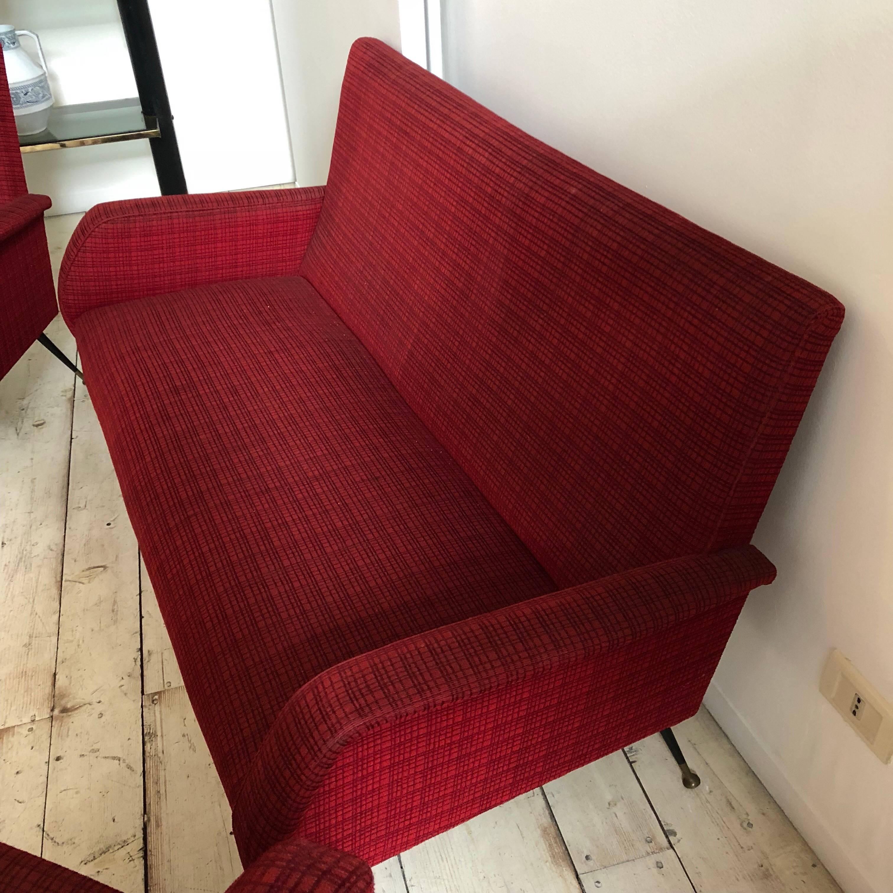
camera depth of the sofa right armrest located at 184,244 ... 2.88 m.
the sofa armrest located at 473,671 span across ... 0.10 m.
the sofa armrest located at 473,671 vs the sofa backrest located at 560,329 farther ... The sofa backrest.
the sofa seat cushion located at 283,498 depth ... 2.25 m.
